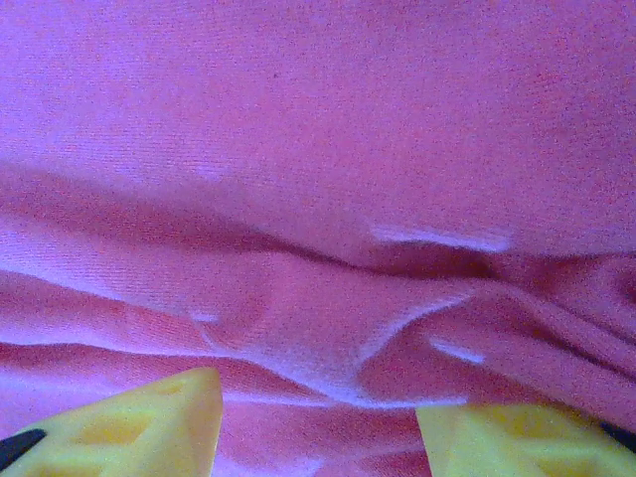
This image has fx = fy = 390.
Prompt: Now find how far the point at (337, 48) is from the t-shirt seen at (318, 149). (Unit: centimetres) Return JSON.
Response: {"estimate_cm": 1.9}

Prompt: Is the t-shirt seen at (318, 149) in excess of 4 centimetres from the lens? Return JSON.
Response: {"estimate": true}

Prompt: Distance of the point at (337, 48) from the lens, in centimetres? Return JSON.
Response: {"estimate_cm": 7.1}

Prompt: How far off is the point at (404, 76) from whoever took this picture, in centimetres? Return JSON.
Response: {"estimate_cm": 7.0}

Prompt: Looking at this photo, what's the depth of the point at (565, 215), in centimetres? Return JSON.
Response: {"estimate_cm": 6.5}

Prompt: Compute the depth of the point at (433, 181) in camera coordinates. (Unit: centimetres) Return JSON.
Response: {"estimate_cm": 7.0}

